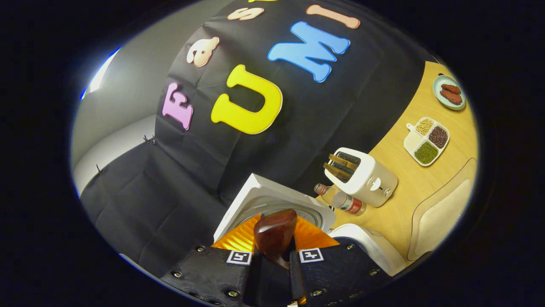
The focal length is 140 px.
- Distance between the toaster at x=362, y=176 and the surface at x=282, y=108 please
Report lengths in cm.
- about 42.8 cm
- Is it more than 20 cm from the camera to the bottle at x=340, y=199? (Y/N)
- Y
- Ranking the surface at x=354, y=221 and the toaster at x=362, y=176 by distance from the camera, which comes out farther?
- the surface at x=354, y=221
